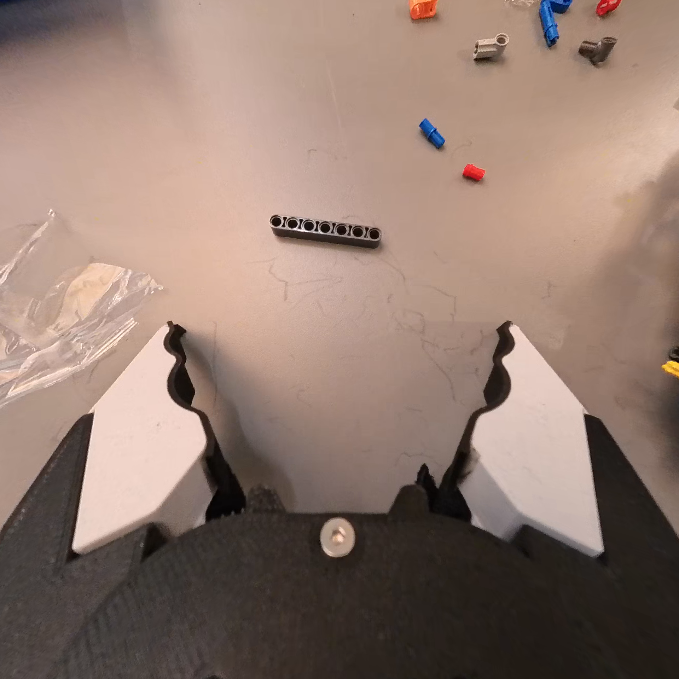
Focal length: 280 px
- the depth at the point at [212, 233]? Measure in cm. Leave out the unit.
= 14.6
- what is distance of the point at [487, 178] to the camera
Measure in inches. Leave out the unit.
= 5.9
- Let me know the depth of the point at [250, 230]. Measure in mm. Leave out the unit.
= 146
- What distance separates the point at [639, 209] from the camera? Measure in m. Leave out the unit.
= 0.147
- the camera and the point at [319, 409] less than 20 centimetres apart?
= yes
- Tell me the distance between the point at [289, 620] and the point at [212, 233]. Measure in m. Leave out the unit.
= 0.153
